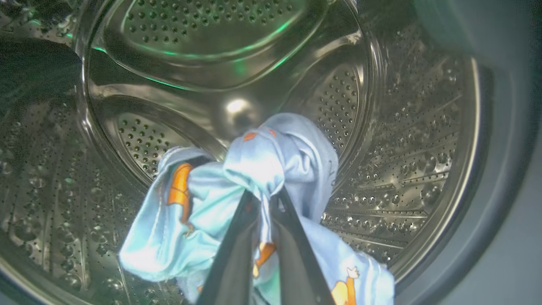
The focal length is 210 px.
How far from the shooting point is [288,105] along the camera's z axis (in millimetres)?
351
